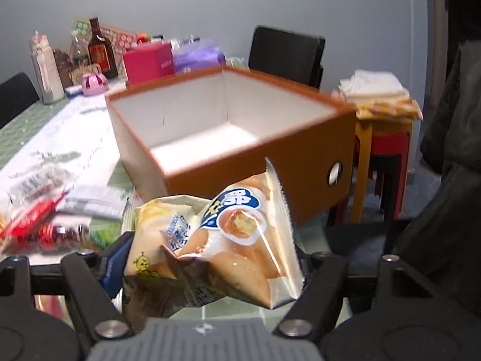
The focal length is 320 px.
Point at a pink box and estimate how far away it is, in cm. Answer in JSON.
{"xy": [150, 60], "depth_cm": 87.0}
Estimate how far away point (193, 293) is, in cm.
11.5
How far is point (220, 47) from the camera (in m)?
1.153
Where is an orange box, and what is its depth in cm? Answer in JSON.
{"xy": [192, 133], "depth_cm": 56.4}
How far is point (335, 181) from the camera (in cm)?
33.1
